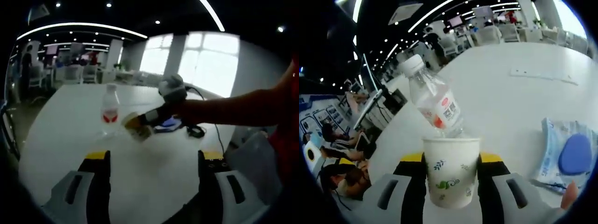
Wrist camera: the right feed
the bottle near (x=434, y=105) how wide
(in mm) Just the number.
56

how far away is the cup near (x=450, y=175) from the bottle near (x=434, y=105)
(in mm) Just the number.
89

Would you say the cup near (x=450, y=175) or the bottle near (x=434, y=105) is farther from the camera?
bottle

